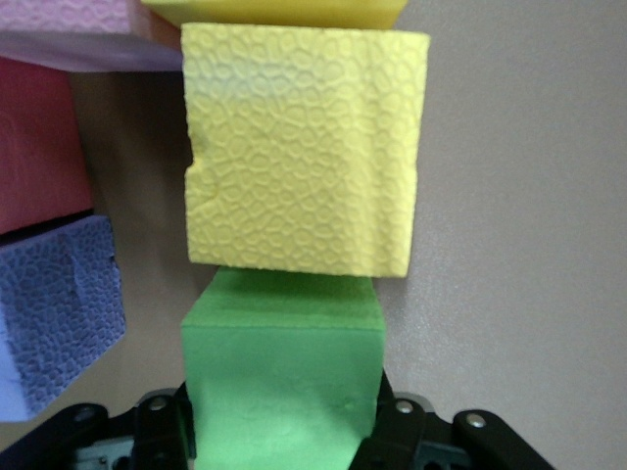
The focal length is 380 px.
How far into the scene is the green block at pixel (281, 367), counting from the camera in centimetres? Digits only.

11.1

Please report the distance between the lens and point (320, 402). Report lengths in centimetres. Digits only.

11.5

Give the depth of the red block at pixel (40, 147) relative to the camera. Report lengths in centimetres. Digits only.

13.3

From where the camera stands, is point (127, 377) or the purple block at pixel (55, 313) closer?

purple block at pixel (55, 313)

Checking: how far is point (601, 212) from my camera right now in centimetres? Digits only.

15.1

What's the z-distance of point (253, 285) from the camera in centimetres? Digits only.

13.0

